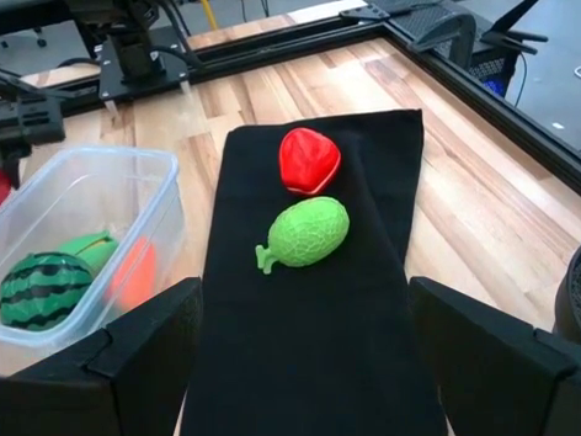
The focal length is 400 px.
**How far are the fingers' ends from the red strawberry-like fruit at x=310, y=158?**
It's 268mm.

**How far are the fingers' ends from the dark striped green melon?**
It's 212mm.

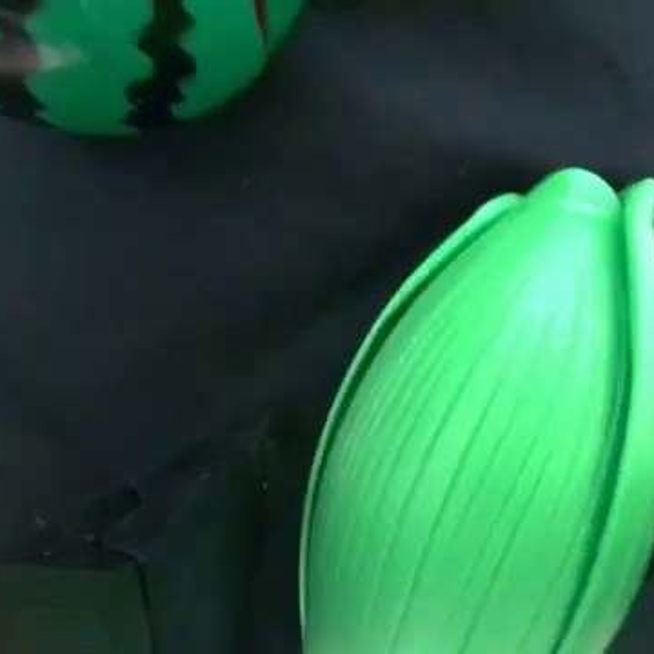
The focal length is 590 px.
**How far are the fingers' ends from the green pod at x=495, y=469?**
It's 27mm.

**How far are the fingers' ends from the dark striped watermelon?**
It's 79mm.

